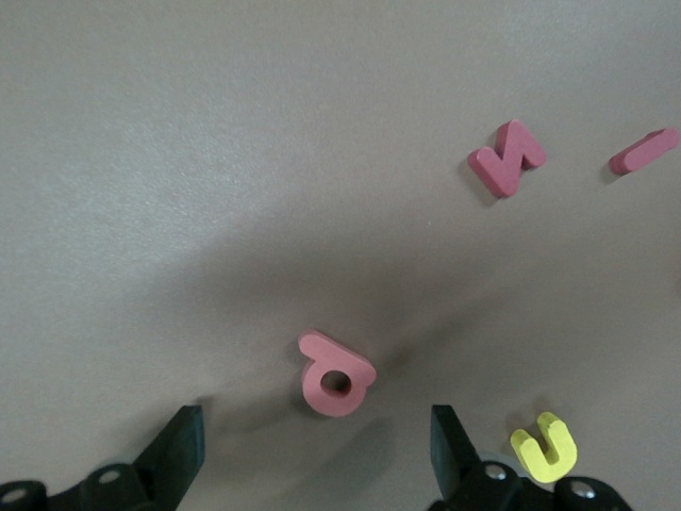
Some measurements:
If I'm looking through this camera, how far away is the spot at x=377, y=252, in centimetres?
16.4
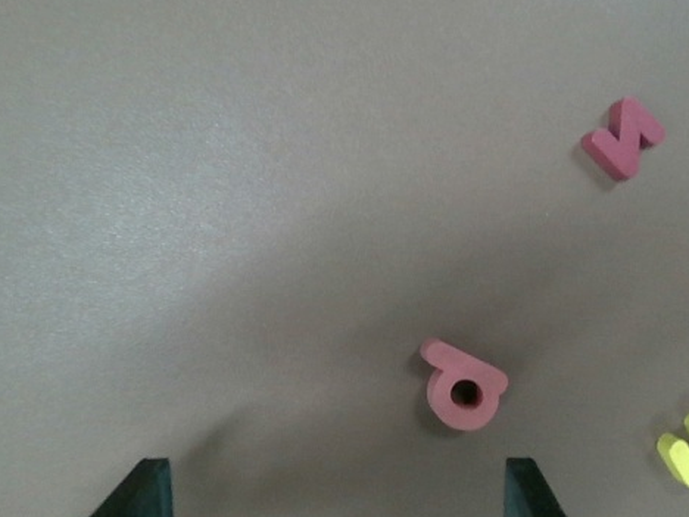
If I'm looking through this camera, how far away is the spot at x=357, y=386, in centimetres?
20.1
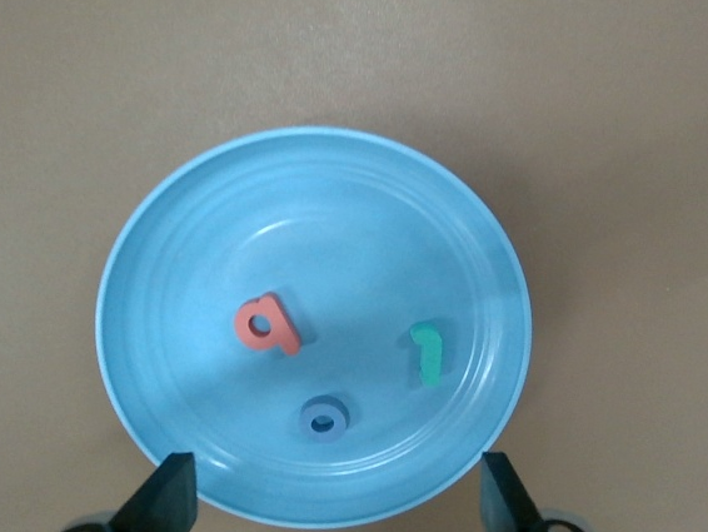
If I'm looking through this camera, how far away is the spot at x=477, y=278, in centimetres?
22.8
